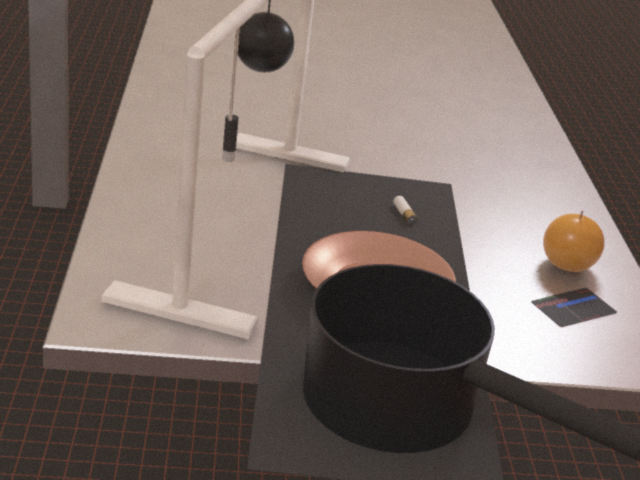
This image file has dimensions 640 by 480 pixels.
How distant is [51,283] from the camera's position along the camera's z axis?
7.348 feet

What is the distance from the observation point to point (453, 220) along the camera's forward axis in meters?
1.333

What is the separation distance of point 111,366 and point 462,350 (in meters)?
0.344

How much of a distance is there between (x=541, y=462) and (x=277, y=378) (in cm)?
106.0

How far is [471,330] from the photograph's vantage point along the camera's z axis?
39.99 inches

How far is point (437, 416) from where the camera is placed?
3.049 ft

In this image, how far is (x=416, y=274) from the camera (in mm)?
1038

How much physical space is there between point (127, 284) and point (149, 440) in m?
0.823

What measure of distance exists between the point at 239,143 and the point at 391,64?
1.500 feet

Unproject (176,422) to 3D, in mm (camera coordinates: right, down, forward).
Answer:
(-260, 331, 1909)

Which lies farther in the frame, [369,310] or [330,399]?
[369,310]

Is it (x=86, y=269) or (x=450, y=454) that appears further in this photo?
(x=86, y=269)

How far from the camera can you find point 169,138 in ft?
4.724

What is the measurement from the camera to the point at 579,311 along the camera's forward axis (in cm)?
118.4

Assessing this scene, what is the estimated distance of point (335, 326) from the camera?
3.430 feet

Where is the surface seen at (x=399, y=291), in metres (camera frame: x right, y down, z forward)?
(0.079, 0.051, 1.050)

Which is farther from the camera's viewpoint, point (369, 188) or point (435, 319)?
point (369, 188)
